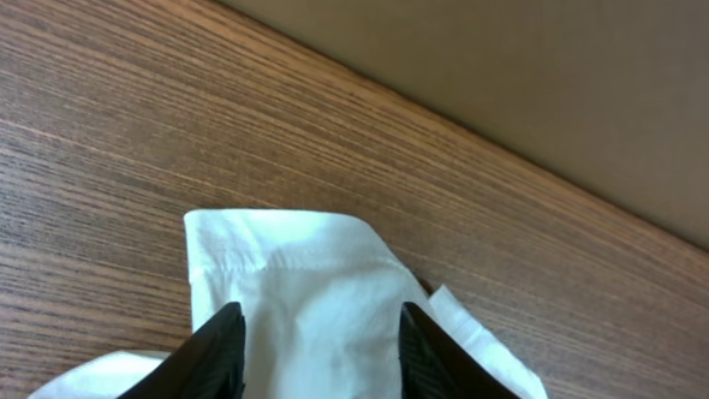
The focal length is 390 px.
(1) From this vantage point, how far off is the white cloth at column 304, row 264, in inches?
Solution: Around 5.6 inches
(2) Exercise: find the lateral displacement from the fingertips to the white cloth at column 304, row 264. Use inches.
Solution: Left by 0.3 inches
